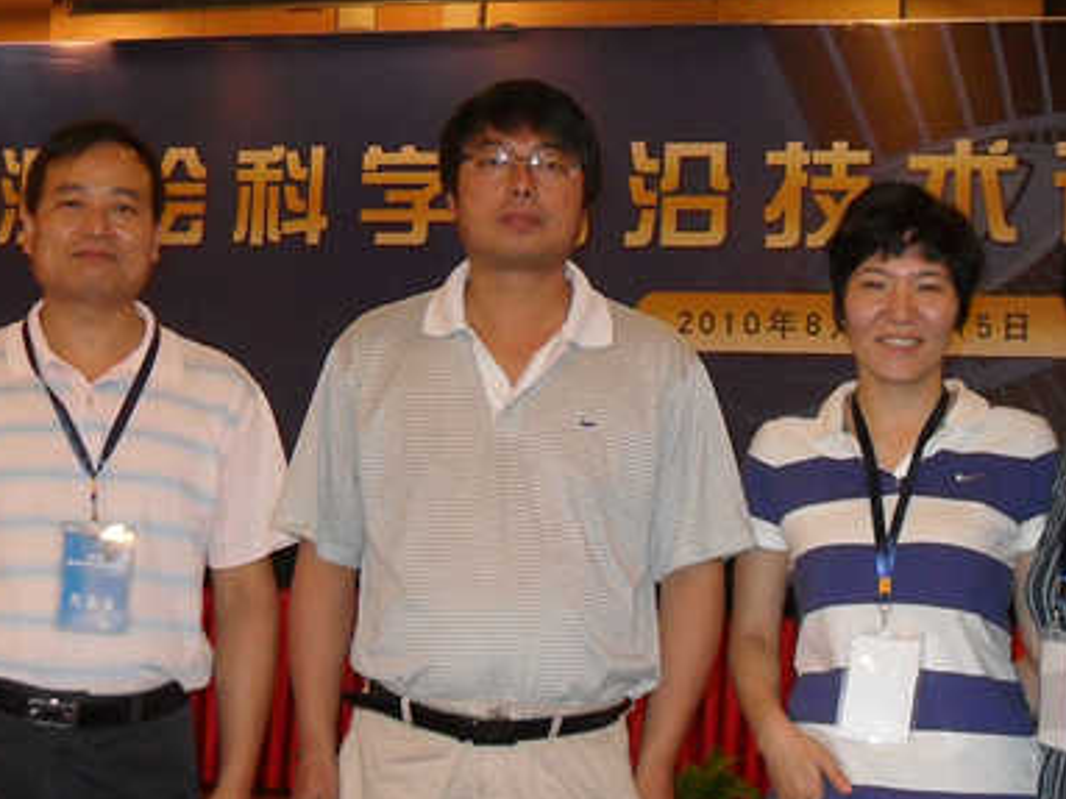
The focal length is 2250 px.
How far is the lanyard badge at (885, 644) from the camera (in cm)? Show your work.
Opposite edges: (856, 403), (842, 737)
Real size ≈ 37.5 cm
Apparent size = sqrt((856 - 842)^2 + (737 - 403)^2) = 334 px
Depth = focal length * real size / apparent size = 2250 * 37.5 / 334 = 252.6 cm
